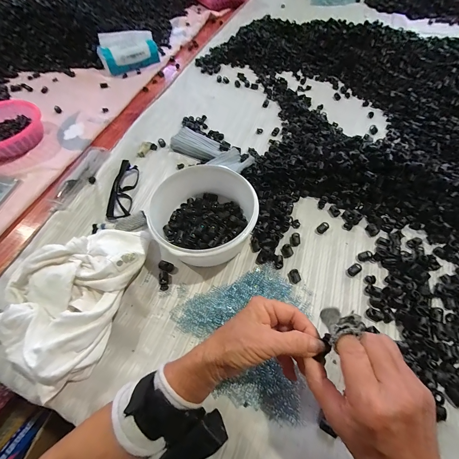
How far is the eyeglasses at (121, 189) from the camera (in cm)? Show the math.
Edge pixels: (128, 160), (113, 221)
Physical span ≈ 11.8 cm
Apparent span = sqrt((128 - 113)^2 + (221 - 160)^2) = 63 px
Focal length ≈ 240 px
Depth = focal length * physical span / apparent span = 240 * 11.8 / 63 = 45.0 cm
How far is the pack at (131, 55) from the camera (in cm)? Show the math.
Edge pixels: (97, 52), (159, 52)
Physical span ≈ 18.8 cm
Apparent span = 159 - 97 = 62 px
Depth = focal length * physical span / apparent span = 240 * 18.8 / 62 = 72.8 cm
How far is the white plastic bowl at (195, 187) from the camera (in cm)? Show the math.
Edge pixels: (146, 216), (258, 216)
Physical span ≈ 17.9 cm
Apparent span = 258 - 146 = 112 px
Depth = focal length * physical span / apparent span = 240 * 17.9 / 112 = 38.4 cm
